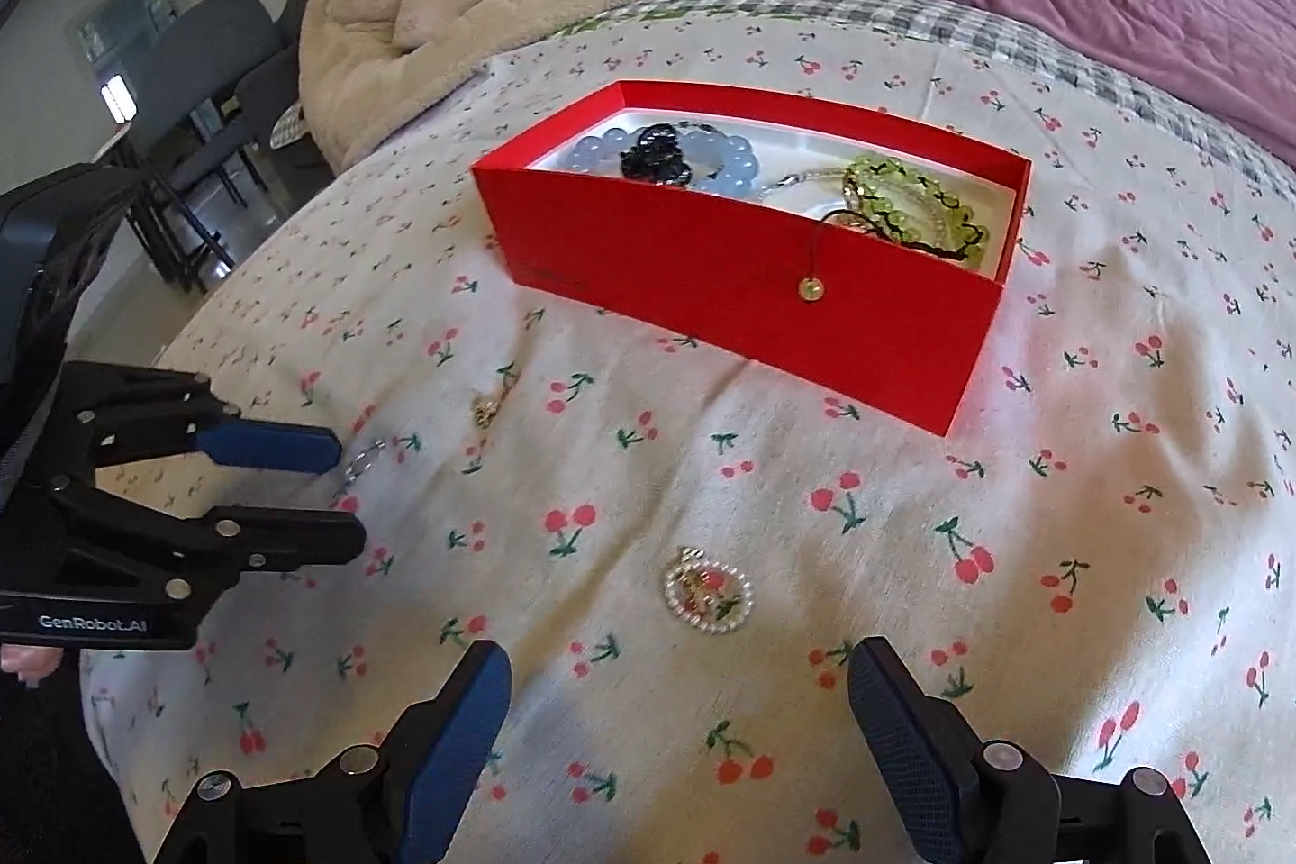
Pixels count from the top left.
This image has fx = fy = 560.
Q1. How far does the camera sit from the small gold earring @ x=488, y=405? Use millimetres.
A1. 177mm.

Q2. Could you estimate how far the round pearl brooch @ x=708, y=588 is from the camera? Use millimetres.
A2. 136mm.

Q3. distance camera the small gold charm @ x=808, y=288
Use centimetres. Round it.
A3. 13cm.

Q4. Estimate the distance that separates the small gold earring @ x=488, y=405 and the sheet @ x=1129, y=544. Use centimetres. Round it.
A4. 20cm.

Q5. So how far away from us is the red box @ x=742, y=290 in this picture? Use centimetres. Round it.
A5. 15cm.

